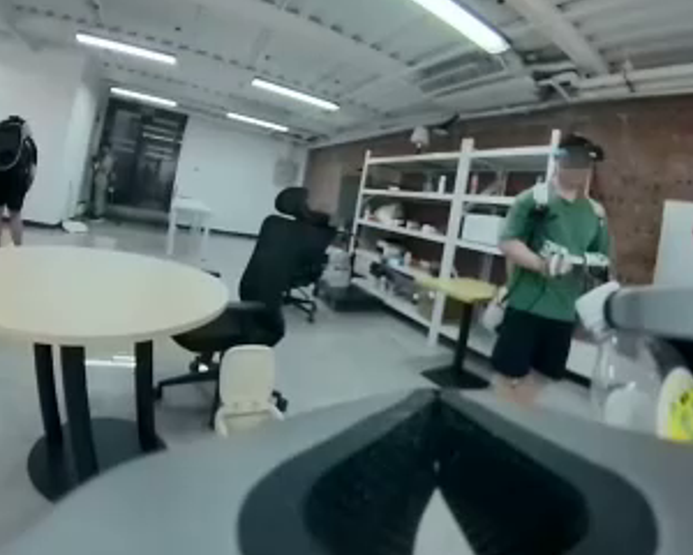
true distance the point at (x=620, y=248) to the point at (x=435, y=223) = 2.09 m
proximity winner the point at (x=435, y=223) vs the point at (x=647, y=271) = the point at (x=647, y=271)
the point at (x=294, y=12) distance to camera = 2.60 m
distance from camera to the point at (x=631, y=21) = 1.45 m
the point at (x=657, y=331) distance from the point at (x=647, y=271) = 2.66 m
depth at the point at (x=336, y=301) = 3.60 m
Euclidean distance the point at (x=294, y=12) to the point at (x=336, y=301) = 2.77 m
